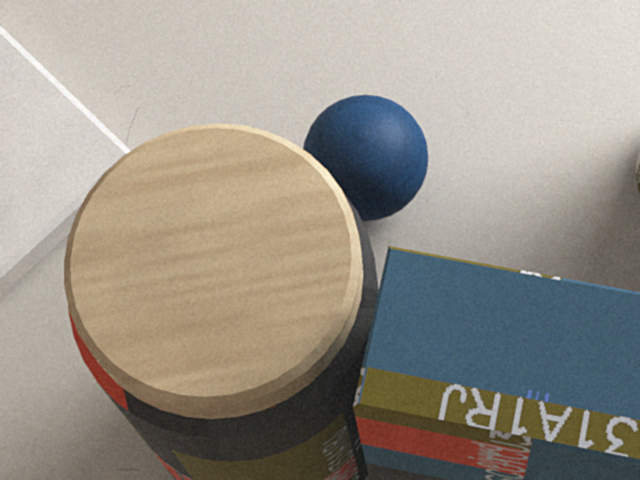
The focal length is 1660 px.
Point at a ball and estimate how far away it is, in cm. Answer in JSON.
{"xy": [370, 153], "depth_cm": 50.2}
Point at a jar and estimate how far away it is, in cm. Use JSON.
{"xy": [226, 304], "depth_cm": 37.5}
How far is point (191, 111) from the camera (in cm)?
55.3
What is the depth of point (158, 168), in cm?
38.7
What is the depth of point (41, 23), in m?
0.57
